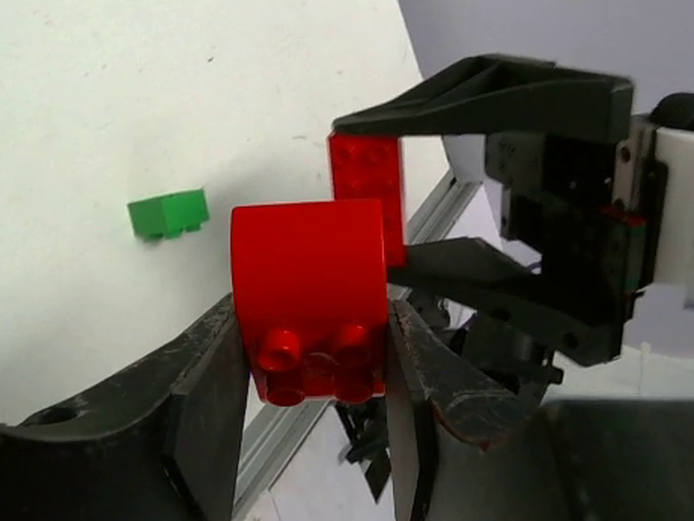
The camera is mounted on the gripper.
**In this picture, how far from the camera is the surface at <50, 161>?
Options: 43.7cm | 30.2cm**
30.2cm

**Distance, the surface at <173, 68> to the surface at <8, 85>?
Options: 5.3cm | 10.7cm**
10.7cm

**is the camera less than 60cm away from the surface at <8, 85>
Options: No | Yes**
Yes

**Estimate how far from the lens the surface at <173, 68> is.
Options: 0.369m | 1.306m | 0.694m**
0.369m

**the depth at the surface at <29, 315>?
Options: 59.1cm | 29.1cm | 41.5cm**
29.1cm

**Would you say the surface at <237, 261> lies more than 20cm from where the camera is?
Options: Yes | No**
No

